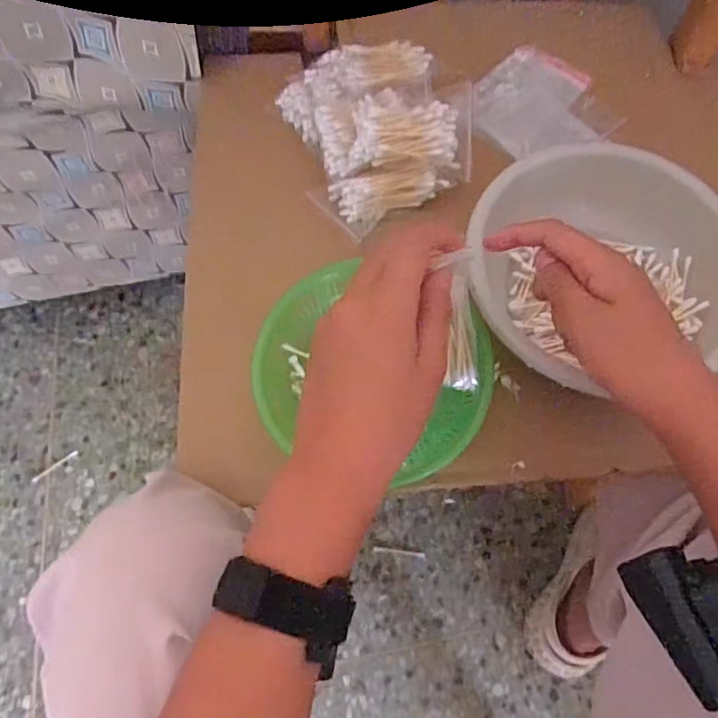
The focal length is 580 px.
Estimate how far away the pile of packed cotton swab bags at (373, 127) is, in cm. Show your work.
Opposite edges: (345, 45), (427, 202)
Physical span: about 15.0 cm
Apparent span = sqrt((427 - 345)^2 + (202 - 45)^2) = 177 px
Depth = focal length * physical span / apparent span = 580 * 15.0 / 177 = 49.2 cm
